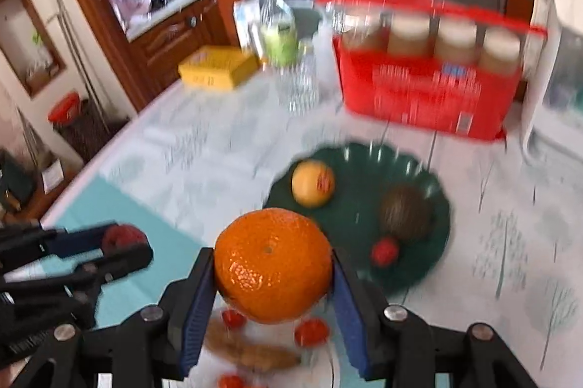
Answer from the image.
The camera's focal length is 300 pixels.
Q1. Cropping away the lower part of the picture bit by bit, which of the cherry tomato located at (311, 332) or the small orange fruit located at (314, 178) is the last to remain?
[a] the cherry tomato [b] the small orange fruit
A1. b

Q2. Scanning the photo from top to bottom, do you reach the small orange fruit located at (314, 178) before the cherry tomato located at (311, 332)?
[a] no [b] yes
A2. b

